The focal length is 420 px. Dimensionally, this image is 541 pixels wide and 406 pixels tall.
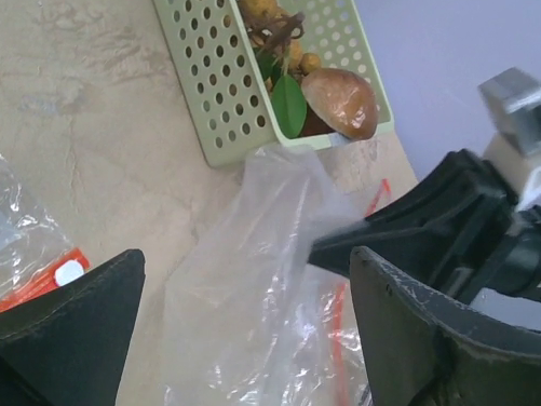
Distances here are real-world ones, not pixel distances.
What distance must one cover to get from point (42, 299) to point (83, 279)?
1.6 centimetres

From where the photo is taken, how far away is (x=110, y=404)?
0.386ft

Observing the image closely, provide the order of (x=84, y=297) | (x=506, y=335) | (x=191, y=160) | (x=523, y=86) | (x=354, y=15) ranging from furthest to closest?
1. (x=354, y=15)
2. (x=191, y=160)
3. (x=523, y=86)
4. (x=84, y=297)
5. (x=506, y=335)

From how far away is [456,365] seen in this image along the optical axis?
0.230 feet

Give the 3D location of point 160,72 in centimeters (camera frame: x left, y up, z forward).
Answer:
(8.6, 10.2, 32.4)

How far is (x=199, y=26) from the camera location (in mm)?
303

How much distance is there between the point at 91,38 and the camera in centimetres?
28.4

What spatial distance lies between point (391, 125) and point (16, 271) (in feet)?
1.149

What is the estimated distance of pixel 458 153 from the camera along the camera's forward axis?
0.275 meters

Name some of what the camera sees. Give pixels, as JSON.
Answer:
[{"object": "bag", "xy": [264, 281]}]

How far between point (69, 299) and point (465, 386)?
83 millimetres

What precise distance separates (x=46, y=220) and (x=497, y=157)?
0.275 metres

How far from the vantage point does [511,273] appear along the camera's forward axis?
0.266 metres

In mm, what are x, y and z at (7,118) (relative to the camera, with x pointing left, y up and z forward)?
(149, 48, 232)

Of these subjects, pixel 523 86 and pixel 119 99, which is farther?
pixel 119 99

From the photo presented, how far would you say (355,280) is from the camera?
14.3 cm

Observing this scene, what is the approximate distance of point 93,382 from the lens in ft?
0.348

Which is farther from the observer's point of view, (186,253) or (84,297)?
(186,253)
